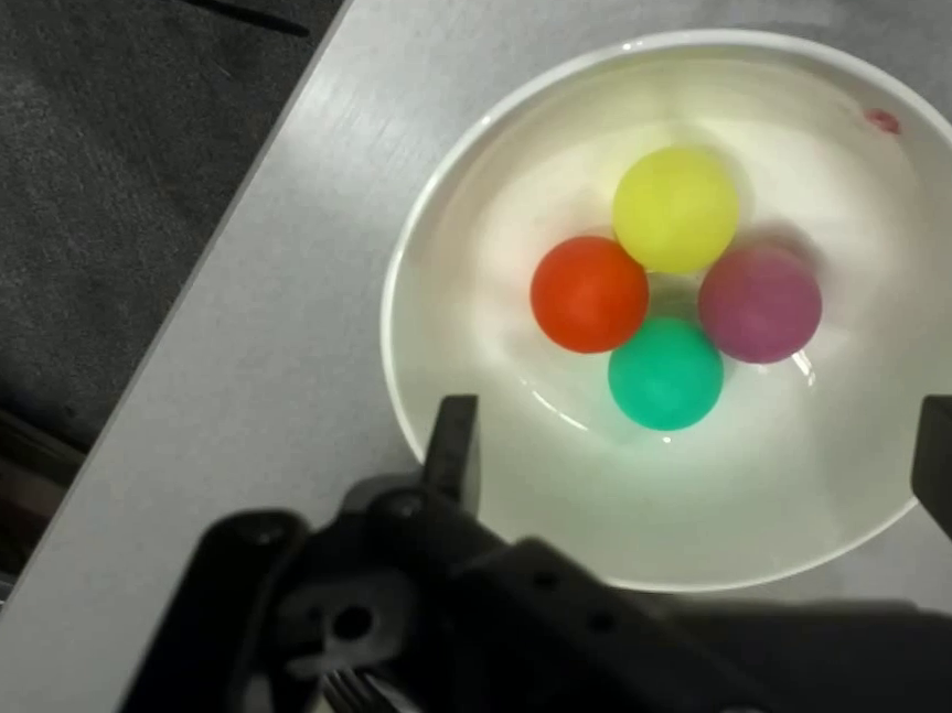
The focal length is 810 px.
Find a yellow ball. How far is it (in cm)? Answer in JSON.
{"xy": [676, 212], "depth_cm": 24.5}
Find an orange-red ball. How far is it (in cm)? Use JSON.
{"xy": [589, 295], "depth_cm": 25.9}
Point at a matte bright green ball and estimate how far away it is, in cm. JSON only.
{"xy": [667, 374], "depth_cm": 26.8}
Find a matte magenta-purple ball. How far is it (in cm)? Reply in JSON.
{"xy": [761, 305], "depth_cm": 25.7}
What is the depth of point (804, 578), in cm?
35.9
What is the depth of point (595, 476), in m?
0.292
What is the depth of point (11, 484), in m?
1.239
